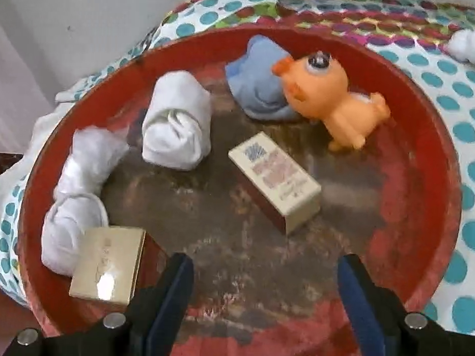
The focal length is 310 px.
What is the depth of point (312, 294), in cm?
17.2
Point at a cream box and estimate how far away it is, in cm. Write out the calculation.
Location: (275, 180)
Opposite edges: (260, 193), (296, 162)
Apparent span = sqrt((296 - 260)^2 + (193 - 162)^2) = 48 px
Actual span ≈ 3.0 cm
Distance = focal length * actual span / apparent span = 310 * 3.0 / 48 = 19.4 cm
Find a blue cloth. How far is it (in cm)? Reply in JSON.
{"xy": [257, 84], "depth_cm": 24.0}
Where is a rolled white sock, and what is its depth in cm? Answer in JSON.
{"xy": [176, 124], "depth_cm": 20.9}
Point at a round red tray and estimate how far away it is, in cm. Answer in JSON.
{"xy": [438, 180], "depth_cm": 17.8}
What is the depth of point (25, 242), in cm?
17.3
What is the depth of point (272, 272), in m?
0.183
